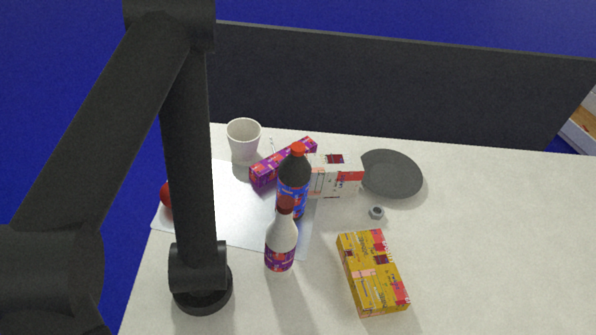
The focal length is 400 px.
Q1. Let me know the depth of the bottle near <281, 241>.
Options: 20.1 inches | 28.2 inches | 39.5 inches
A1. 28.2 inches

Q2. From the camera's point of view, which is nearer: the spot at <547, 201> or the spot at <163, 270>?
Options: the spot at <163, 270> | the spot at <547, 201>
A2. the spot at <163, 270>

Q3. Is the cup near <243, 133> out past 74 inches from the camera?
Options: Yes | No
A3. No

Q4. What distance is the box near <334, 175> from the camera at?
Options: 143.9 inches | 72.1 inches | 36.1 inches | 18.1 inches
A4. 36.1 inches

